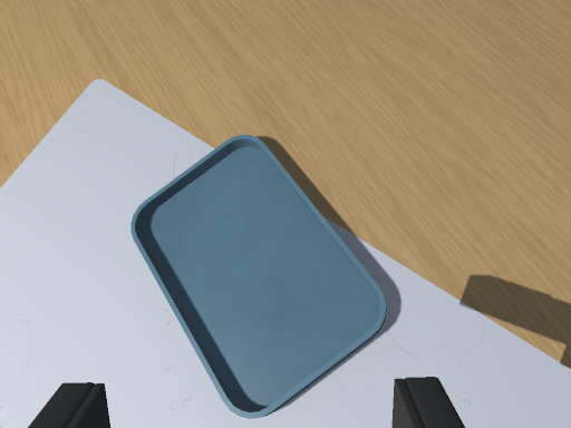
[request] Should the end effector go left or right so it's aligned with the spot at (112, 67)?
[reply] Left.
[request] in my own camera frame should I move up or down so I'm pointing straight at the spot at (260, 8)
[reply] Up.
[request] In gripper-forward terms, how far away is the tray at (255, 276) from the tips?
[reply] 190 mm.
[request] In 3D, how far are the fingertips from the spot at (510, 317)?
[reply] 211 mm.
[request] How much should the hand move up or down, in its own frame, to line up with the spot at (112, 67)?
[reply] Up: 101 mm.
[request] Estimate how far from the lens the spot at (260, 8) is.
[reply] 392 mm.
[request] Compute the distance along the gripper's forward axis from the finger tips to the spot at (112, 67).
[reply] 335 mm.
